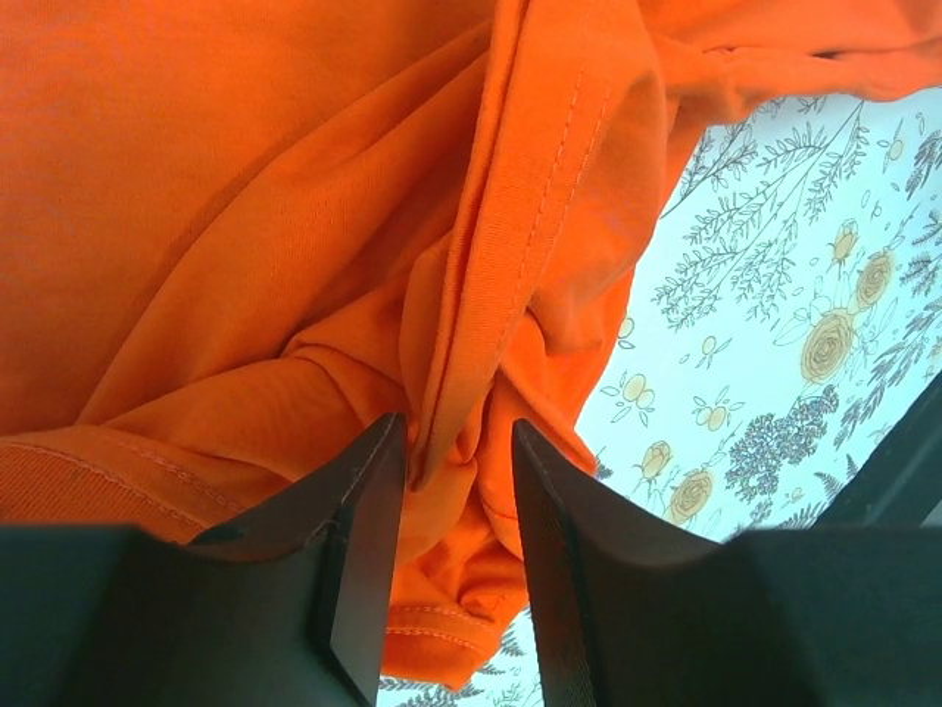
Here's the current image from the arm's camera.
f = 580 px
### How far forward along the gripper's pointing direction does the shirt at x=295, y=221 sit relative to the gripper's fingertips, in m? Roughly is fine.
Counting only the direction the gripper points, the shirt at x=295, y=221 is ahead of the jaw tips by 0.04 m.

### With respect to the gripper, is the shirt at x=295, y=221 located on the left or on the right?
Relative to the end effector, the shirt at x=295, y=221 falls on the left.

